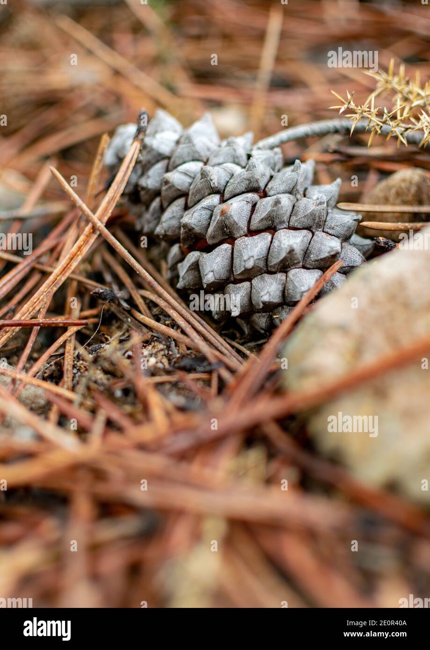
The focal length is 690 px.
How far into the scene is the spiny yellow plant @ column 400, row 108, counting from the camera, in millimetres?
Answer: around 228 millimetres
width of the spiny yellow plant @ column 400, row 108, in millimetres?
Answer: around 34 millimetres
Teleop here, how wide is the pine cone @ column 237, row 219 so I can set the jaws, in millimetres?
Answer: around 55 millimetres
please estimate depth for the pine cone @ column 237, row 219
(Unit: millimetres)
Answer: around 218 millimetres
